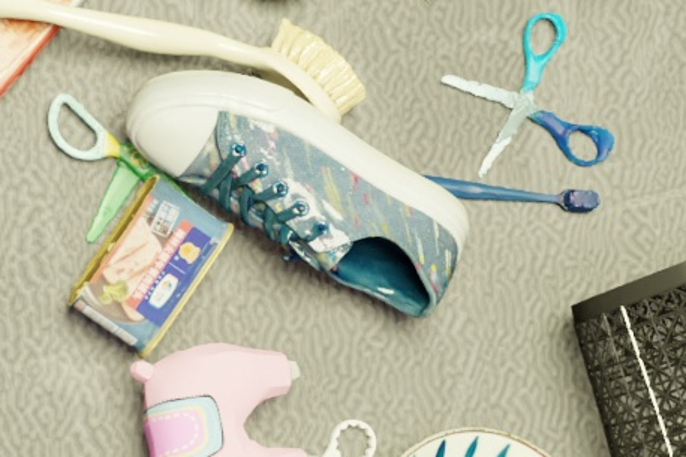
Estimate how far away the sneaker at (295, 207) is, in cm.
84.3
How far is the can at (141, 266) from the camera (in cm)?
84.7
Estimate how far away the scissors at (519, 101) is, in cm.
93.9
